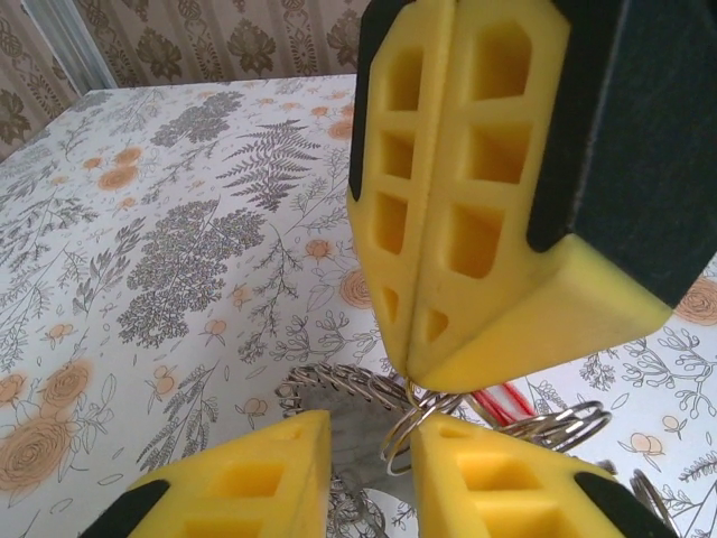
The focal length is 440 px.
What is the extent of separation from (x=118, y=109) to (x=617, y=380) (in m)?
0.618

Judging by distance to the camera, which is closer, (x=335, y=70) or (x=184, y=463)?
(x=184, y=463)

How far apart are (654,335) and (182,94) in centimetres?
57.7

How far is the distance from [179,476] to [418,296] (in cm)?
4.6

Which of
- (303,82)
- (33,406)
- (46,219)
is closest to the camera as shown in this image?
(33,406)

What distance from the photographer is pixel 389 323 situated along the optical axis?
0.260ft

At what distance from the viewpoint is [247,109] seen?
513 millimetres

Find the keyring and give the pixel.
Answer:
[546, 427]

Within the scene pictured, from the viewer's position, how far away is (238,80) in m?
0.633

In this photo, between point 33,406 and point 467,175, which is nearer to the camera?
point 467,175

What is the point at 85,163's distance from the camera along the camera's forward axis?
0.471 m

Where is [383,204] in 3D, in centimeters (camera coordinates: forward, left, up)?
(8.1, -0.4, 1.2)

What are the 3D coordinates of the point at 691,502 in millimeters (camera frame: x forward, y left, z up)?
(192, -146, -103)

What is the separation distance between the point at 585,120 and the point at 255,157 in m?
0.421

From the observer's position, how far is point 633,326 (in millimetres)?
65

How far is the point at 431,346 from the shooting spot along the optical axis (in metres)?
0.070

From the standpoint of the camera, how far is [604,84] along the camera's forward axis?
0.146ft

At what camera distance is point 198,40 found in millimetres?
599
